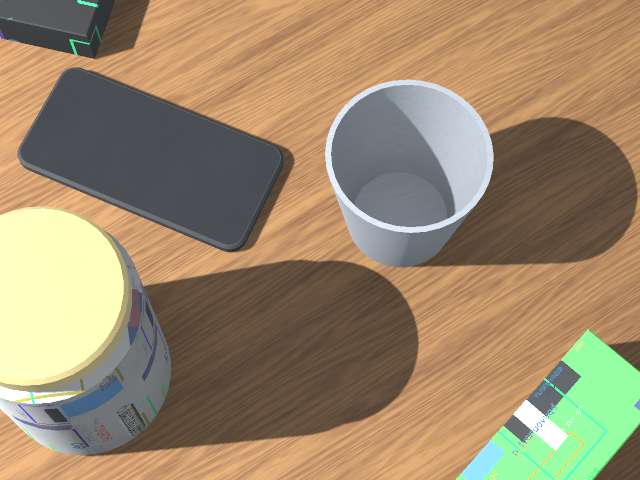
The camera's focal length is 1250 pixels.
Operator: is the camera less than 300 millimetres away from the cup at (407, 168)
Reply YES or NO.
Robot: NO
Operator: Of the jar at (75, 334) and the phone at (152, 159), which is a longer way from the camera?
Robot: I think the phone.
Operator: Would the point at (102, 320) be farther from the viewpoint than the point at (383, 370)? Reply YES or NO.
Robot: NO
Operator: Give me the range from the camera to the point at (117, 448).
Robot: The point at (117, 448) sits about 663 millimetres away.
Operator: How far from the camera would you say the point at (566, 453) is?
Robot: 625 millimetres.
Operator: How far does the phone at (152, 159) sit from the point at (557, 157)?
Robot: 233 millimetres or so.
